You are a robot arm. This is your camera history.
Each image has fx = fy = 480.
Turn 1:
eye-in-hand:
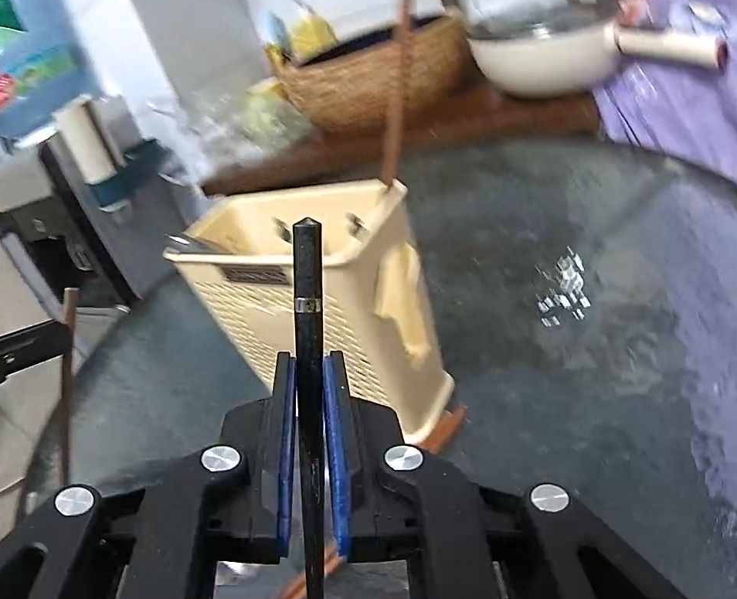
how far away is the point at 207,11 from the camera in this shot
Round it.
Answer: about 96 centimeters
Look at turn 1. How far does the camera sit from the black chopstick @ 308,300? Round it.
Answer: about 12 centimeters
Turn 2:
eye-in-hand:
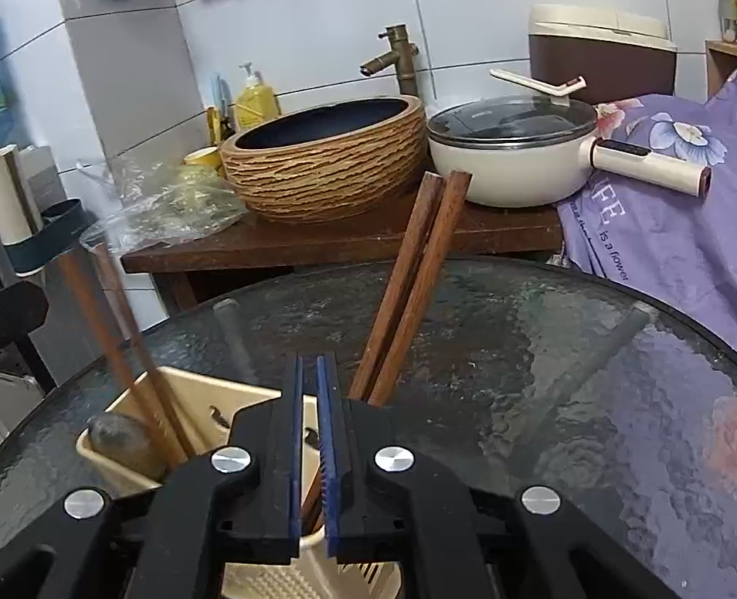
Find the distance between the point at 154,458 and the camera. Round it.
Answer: about 23 centimeters
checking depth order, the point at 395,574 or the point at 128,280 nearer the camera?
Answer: the point at 395,574
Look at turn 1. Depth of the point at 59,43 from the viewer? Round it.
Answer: about 78 centimeters
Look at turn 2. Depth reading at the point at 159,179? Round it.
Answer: about 86 centimeters
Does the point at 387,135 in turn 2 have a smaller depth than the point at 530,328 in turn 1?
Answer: no
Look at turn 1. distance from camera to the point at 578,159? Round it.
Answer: about 52 centimeters
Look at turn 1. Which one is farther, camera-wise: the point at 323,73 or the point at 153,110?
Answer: the point at 153,110
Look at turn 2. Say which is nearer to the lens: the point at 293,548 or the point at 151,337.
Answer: the point at 293,548
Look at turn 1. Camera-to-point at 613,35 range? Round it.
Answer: about 56 centimeters
